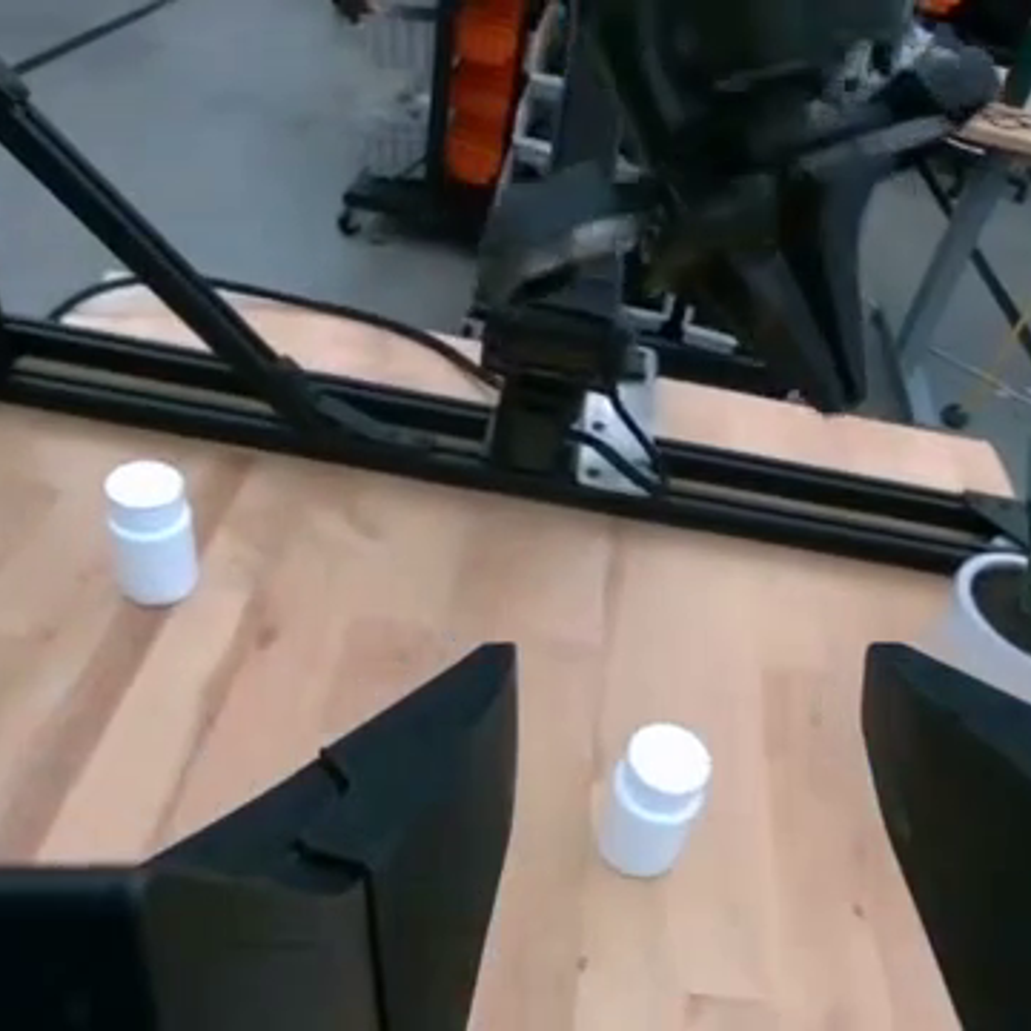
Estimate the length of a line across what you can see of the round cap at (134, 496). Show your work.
Real size ≈ 3.7 cm
Endpoints: (107, 496), (184, 496)
Size in the image = 184 − 107 = 77 px
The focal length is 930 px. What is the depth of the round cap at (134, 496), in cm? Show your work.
Distance = focal length × real size / size in the image = 930 × 3.7 / 77 = 44.7 cm
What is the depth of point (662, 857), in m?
0.420
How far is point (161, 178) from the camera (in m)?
2.694
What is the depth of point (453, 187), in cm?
268.0
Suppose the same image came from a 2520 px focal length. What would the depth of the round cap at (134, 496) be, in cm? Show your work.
Distance = focal length × real size / size in the image = 2520 × 3.7 / 77 = 121.1 cm
